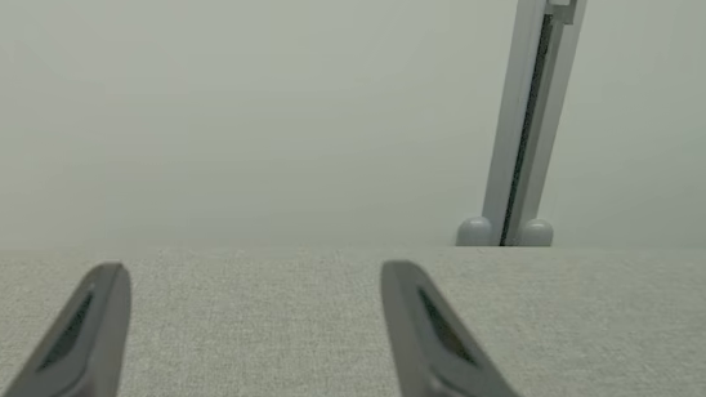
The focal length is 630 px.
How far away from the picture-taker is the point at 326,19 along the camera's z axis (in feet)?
2.267

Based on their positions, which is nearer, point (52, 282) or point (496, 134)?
point (52, 282)

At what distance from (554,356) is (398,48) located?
454 millimetres

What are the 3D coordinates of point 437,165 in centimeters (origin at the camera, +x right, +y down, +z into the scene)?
(9.9, -3.8, 77.6)

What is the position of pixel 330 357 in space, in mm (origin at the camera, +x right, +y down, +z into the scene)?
(-12, 83, 323)

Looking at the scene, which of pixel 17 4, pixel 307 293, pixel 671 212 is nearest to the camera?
pixel 307 293

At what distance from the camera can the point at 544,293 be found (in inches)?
15.87

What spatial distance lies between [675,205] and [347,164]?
1.329 feet

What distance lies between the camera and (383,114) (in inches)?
29.17

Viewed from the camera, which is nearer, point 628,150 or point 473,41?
point 473,41

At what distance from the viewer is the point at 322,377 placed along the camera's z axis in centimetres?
30.8

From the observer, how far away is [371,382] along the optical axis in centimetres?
30.7

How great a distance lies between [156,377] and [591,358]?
0.221 m

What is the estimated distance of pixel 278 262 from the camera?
425 millimetres

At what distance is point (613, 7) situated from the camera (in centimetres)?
71.3

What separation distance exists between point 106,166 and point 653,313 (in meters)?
0.593

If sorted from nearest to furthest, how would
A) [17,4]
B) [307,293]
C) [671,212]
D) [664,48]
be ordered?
[307,293], [17,4], [664,48], [671,212]

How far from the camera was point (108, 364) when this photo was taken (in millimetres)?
81

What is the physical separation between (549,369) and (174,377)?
187 millimetres

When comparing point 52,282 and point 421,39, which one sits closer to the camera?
point 52,282

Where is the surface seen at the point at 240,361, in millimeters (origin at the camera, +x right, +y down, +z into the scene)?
(-57, 84, 315)

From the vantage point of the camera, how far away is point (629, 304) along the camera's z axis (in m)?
0.391

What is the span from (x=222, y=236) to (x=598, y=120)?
1.520 ft
